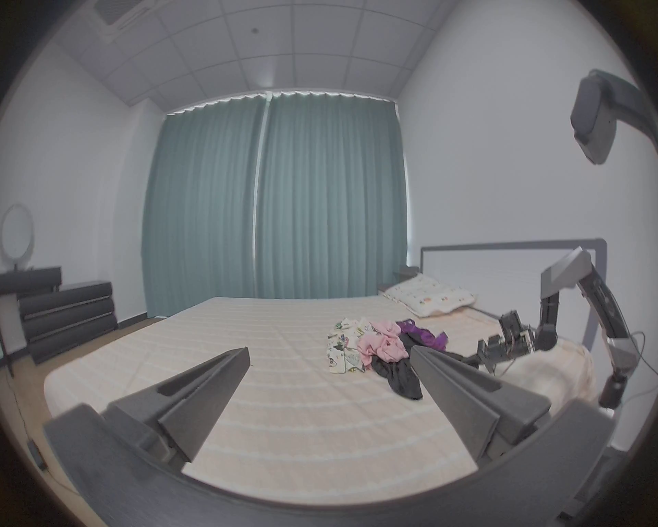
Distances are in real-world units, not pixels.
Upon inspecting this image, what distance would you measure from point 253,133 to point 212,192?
0.834 metres

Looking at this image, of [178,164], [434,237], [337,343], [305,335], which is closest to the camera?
[337,343]

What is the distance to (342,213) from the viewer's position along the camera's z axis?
6.084ft

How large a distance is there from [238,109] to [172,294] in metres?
2.475

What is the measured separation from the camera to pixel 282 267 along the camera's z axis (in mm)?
1832

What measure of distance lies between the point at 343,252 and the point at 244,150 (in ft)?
5.366

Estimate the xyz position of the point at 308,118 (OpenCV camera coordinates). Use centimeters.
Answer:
(-23.5, -172.9, 175.3)

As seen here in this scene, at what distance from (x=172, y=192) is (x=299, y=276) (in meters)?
1.914

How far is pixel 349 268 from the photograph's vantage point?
6.246ft

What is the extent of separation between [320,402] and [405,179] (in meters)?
2.218

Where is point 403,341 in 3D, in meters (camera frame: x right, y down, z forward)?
(0.286, 0.294, 0.612)

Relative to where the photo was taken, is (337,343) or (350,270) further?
(350,270)

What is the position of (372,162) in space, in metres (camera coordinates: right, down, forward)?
(0.513, -1.154, 1.848)

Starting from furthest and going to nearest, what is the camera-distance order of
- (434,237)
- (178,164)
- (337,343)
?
(178,164) → (434,237) → (337,343)

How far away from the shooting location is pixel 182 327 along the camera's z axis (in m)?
0.762

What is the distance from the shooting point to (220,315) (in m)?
1.010

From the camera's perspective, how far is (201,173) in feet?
5.524

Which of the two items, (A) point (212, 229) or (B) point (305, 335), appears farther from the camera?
(A) point (212, 229)

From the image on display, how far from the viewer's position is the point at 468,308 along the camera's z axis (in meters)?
0.965

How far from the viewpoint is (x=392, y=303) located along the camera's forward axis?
4.294 ft

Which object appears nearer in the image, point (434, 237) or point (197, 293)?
point (434, 237)

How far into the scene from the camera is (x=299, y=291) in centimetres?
186.4

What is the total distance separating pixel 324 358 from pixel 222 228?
5.801 feet
